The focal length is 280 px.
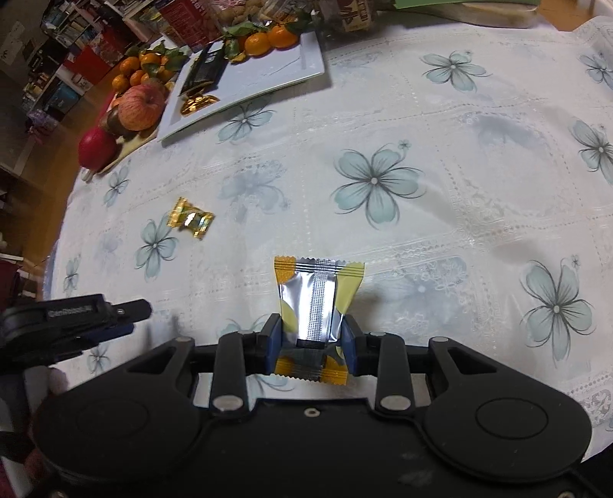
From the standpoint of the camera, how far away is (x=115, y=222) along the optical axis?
34.7 centimetres

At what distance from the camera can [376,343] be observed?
0.325 feet

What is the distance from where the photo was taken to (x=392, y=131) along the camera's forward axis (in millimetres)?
245

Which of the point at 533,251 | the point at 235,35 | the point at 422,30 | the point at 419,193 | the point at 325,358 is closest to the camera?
the point at 325,358

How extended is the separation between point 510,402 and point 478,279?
0.154 m

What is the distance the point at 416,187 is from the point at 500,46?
259mm

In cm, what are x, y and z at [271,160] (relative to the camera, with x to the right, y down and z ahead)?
(-4.3, -9.1, 27.7)

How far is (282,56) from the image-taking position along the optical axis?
1.093 ft

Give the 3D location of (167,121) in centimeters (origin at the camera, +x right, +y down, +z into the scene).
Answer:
(-21.5, -18.9, 34.7)

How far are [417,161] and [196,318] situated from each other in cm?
24.7

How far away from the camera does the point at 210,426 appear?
0.048m

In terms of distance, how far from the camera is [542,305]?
6.15 inches

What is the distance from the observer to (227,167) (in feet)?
0.967

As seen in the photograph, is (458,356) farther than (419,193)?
No

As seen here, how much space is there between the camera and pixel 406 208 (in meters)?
0.218

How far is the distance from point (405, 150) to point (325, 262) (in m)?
0.148

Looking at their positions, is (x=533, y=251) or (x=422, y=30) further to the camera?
(x=422, y=30)

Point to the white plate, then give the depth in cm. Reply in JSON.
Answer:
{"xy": [268, 76], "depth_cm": 32.2}
